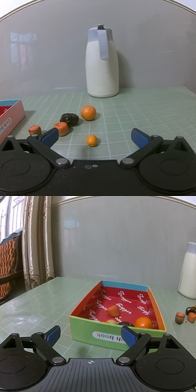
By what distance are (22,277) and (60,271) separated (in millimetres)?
278

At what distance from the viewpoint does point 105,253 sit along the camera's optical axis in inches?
23.27

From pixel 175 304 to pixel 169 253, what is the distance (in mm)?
287

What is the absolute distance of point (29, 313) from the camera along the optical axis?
0.274 m

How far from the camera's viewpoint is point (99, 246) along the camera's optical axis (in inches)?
23.15

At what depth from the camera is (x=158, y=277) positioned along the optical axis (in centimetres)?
53.8

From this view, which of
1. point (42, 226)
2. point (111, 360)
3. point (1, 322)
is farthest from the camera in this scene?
point (42, 226)

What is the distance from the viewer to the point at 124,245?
54.4 centimetres

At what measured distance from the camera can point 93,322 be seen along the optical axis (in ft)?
0.551

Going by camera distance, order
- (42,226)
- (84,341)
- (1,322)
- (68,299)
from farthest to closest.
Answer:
(42,226)
(68,299)
(1,322)
(84,341)

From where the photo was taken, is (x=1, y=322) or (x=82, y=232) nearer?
(x=1, y=322)

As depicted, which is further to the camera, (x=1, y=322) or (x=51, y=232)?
(x=51, y=232)

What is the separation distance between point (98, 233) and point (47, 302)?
46.0 cm

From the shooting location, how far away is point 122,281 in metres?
0.613

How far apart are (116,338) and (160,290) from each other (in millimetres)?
425

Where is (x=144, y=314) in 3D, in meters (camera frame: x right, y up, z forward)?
(0.132, -0.055, 0.293)

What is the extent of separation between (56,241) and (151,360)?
30.57 inches

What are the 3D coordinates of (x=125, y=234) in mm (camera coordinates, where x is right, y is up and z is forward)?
(146, 313, 523)

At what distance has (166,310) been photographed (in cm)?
31.3

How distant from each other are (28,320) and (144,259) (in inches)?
22.49

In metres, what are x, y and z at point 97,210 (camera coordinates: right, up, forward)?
(0.007, 0.476, 0.514)

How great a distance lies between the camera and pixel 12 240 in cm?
61.4

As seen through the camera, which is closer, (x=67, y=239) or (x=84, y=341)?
(x=84, y=341)
